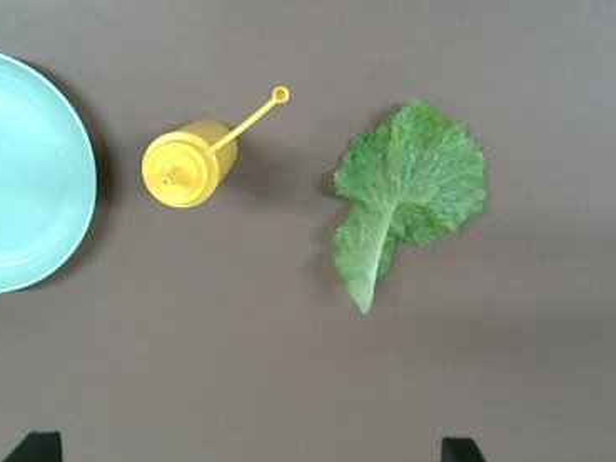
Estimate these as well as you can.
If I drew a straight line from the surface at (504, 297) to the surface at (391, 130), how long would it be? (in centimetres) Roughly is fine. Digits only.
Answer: 18
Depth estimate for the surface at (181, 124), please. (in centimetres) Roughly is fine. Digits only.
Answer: 53
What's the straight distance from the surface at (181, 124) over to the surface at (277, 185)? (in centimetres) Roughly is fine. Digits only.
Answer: 9
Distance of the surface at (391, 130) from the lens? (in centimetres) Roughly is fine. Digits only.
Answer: 51
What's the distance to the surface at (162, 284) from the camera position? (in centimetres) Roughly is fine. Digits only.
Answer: 56
